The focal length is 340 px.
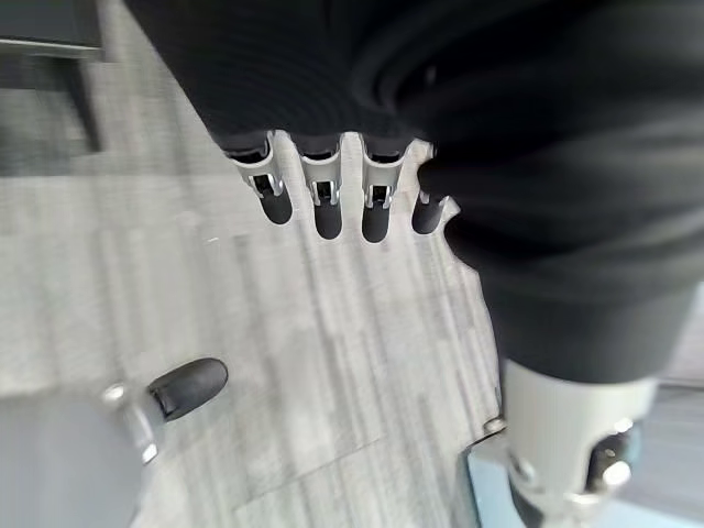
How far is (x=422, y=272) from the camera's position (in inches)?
32.37

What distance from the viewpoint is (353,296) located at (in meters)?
0.72

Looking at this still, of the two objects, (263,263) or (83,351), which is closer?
(83,351)

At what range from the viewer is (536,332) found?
62 millimetres

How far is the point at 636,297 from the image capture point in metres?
0.05

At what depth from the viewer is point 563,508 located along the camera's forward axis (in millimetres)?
75

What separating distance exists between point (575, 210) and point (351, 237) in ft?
2.30

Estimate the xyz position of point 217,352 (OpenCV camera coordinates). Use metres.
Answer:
(-0.236, 0.112, 0.574)

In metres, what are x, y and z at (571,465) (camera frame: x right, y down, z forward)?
(0.043, 0.036, 0.069)

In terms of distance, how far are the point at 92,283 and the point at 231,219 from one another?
0.23m

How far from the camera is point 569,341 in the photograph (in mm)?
59

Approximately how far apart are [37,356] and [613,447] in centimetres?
62.8

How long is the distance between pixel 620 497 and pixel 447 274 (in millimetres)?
519

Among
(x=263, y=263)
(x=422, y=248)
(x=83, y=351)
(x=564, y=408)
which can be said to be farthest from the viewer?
(x=422, y=248)

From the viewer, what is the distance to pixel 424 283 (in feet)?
2.68

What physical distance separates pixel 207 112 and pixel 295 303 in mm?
584

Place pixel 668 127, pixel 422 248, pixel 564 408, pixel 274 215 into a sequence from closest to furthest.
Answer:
1. pixel 668 127
2. pixel 564 408
3. pixel 274 215
4. pixel 422 248

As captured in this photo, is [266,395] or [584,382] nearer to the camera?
[584,382]

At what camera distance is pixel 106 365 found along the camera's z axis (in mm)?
500

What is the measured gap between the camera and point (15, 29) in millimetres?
292

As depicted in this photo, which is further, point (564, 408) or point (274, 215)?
point (274, 215)

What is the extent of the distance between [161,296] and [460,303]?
2.133ft

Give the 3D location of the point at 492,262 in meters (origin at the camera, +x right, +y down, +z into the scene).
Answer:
(0.024, -0.004, 0.061)
